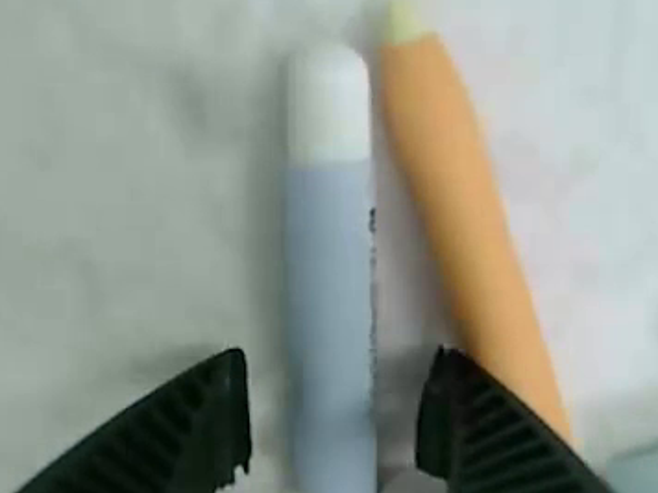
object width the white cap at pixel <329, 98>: 1 centimeter
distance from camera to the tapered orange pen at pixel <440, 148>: 11 centimeters
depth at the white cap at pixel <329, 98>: 11 centimeters
